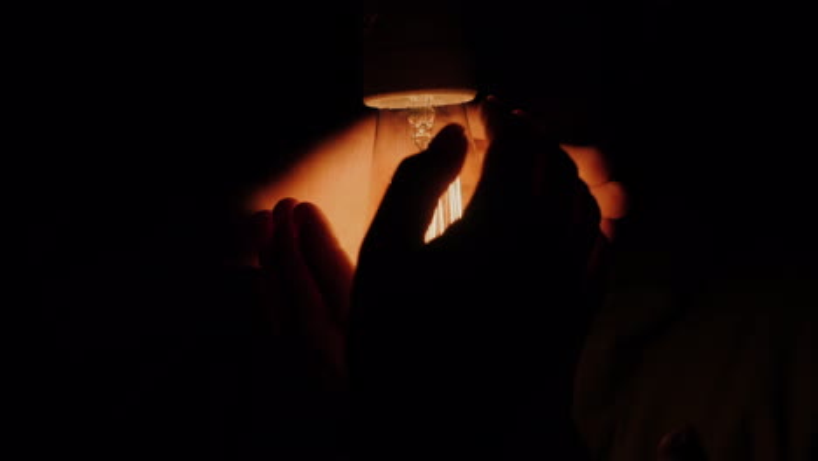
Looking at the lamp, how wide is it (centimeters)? 5.4 cm
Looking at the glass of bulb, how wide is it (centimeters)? 7.2 cm
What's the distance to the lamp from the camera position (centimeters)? 56.9 cm
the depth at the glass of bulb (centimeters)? 59.8 cm
